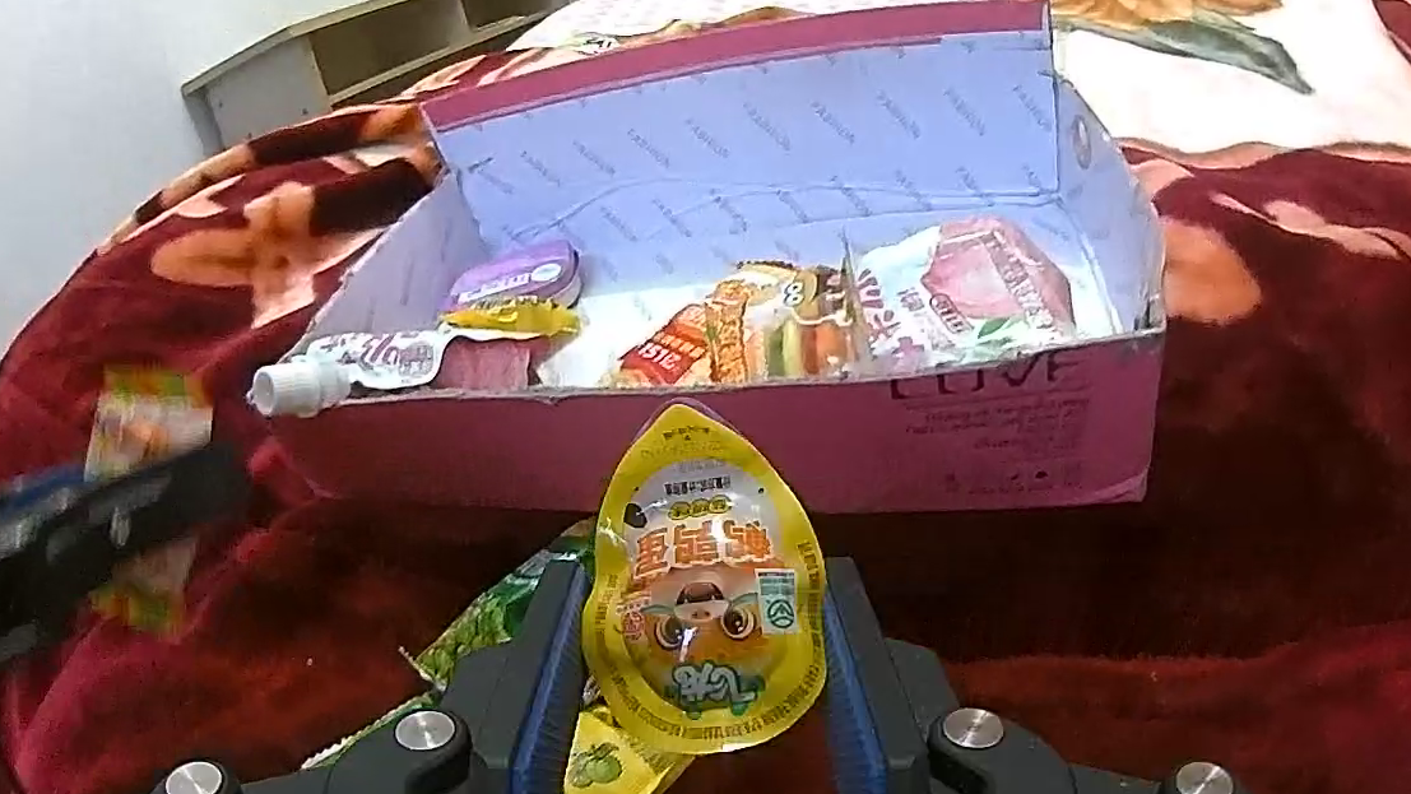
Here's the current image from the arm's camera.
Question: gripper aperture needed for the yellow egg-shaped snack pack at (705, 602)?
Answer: Looks like 3.3 cm.

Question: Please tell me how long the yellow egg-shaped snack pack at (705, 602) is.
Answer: Around 5.1 cm, longest side.

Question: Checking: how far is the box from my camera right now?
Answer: 32.4 cm from the camera.

